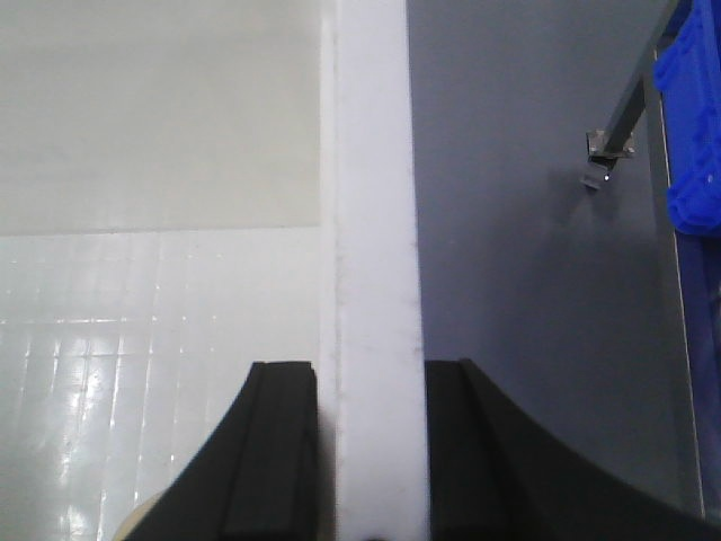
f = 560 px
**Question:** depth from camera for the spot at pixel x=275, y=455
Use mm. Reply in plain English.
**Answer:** The spot at pixel x=275, y=455 sits 82 millimeters from the camera.

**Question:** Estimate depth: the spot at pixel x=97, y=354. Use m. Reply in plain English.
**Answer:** From the viewpoint of this photo, the spot at pixel x=97, y=354 is 0.308 meters away.

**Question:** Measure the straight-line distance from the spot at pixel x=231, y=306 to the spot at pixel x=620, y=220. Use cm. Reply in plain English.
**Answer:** A string stretched from the spot at pixel x=231, y=306 to the spot at pixel x=620, y=220 would measure 114.1 centimeters.

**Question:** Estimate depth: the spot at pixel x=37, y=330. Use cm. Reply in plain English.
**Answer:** The spot at pixel x=37, y=330 has a depth from the camera of 31.6 centimeters.

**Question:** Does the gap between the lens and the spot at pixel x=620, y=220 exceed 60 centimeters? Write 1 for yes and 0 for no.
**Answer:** 1

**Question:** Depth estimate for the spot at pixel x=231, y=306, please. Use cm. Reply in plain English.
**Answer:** The spot at pixel x=231, y=306 lies at roughly 31.5 centimeters from the camera.

